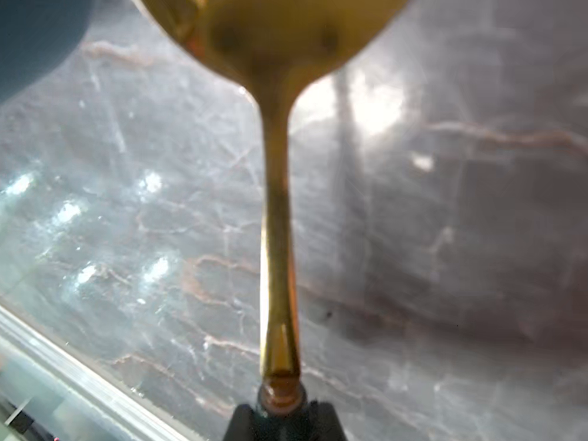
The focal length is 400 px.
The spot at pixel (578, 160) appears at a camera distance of 2.1 in.
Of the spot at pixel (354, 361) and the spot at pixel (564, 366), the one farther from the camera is the spot at pixel (354, 361).
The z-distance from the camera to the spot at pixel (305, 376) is 5.0 in.
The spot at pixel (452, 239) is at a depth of 2.8 in.
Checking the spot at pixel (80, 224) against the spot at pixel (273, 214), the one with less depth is the spot at pixel (273, 214).
